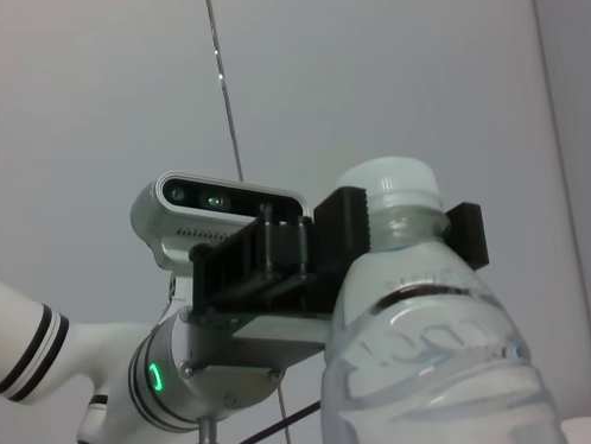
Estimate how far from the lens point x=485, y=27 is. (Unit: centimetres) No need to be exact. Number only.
81

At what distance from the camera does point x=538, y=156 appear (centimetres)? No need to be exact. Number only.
82

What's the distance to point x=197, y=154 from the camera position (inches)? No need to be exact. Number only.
29

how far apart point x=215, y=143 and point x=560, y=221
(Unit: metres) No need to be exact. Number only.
0.40

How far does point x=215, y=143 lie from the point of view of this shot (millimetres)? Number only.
747

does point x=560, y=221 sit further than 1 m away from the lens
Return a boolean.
False

